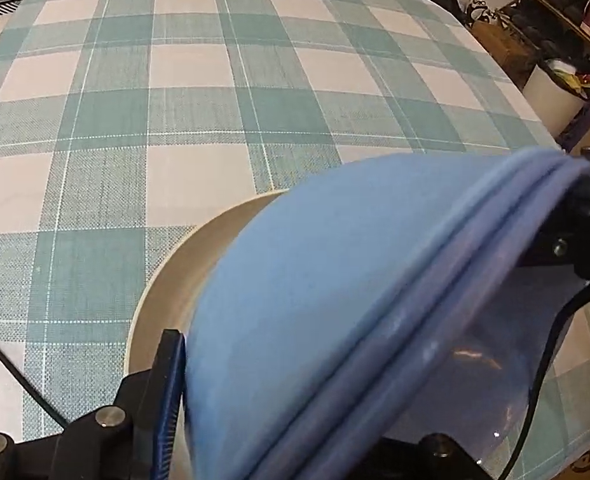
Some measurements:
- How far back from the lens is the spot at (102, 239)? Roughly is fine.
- 29 cm
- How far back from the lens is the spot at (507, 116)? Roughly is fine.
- 51 cm
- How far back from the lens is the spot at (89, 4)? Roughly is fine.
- 47 cm
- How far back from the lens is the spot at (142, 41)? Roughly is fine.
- 44 cm
